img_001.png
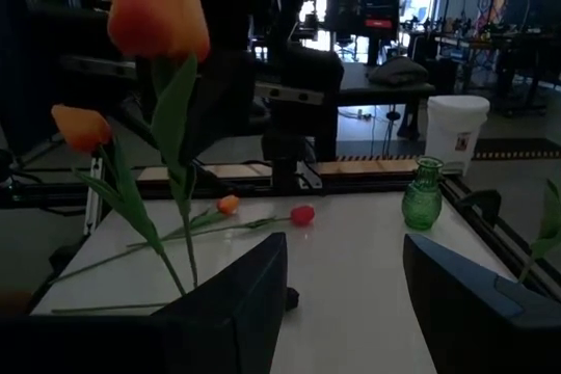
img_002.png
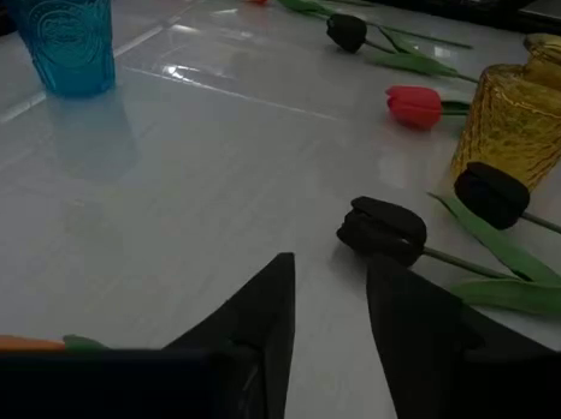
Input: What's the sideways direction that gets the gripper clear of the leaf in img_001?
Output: Left
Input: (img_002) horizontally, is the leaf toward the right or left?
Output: Right
